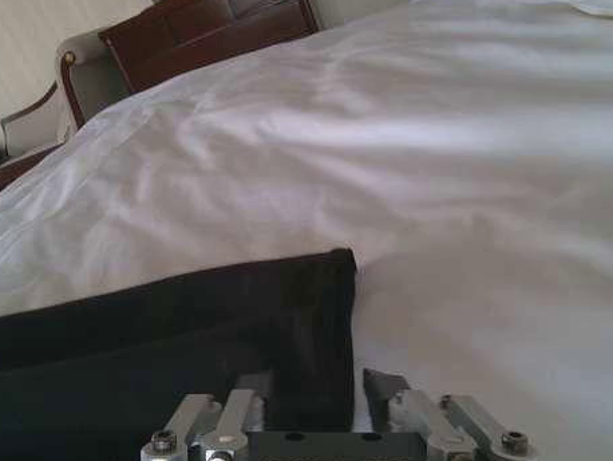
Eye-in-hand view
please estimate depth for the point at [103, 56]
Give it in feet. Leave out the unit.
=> 9.9
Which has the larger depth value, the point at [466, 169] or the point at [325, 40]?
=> point at [325, 40]
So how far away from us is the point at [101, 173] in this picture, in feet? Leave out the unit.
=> 2.6
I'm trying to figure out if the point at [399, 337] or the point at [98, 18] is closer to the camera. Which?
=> point at [399, 337]
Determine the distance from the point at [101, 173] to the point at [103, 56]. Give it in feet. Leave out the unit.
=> 8.3
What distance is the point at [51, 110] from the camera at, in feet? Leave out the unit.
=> 11.5
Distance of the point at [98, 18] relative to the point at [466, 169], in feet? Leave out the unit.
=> 11.6
